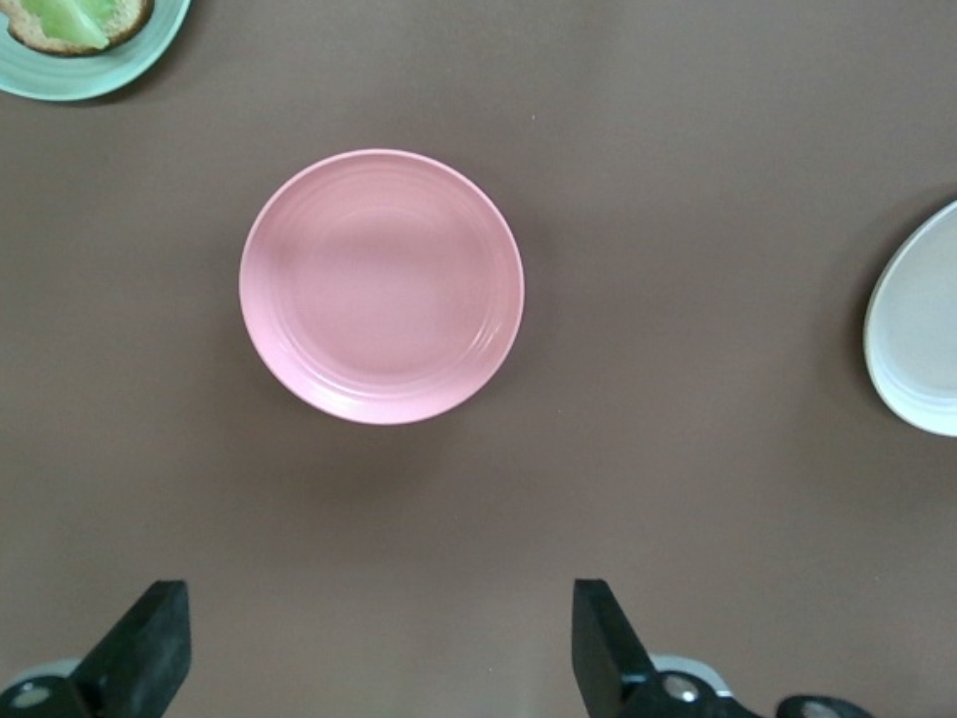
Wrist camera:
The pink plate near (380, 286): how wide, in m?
About 0.199 m across.
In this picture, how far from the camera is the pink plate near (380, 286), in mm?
I'd say 475 mm.
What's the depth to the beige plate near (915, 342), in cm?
Around 48.2 cm.
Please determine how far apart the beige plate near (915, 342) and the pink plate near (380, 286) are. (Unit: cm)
About 40.0 cm.
